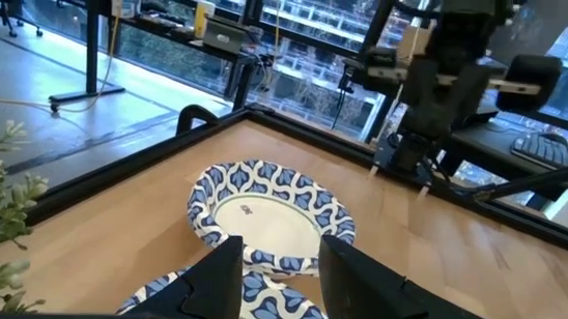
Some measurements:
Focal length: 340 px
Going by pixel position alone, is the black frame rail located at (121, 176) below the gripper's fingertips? No.
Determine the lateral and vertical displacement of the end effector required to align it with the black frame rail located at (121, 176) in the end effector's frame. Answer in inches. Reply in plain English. The sideways and vertical offset from the gripper's axis to the black frame rail located at (121, 176) is 7 in left and 3 in down.
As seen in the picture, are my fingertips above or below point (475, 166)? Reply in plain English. In the picture, the fingertips are below point (475, 166).
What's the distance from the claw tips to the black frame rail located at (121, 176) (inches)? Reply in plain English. The gap from the gripper tips to the black frame rail located at (121, 176) is around 15 in.
